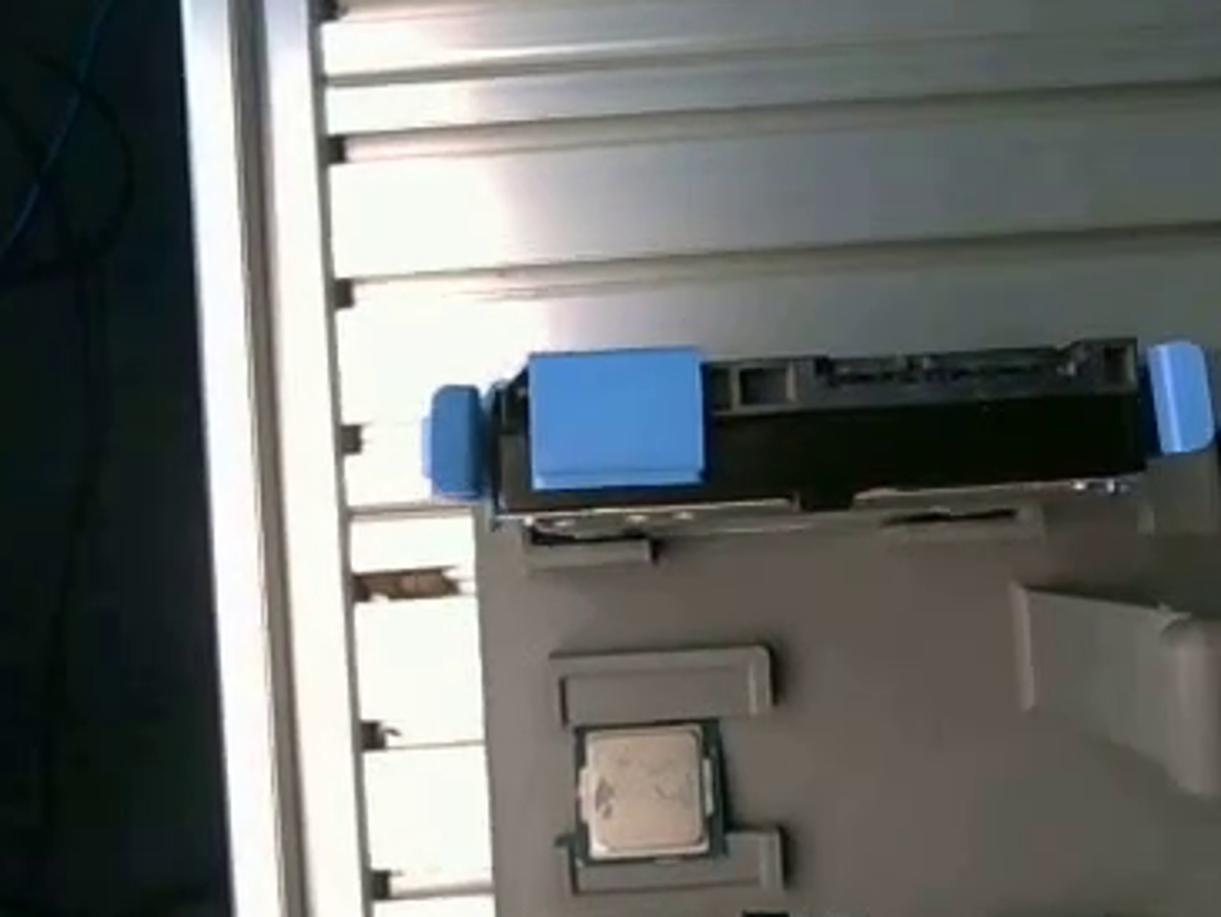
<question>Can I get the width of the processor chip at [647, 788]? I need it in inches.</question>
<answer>1.3 inches</answer>
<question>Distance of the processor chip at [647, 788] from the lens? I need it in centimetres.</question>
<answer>33.9 centimetres</answer>
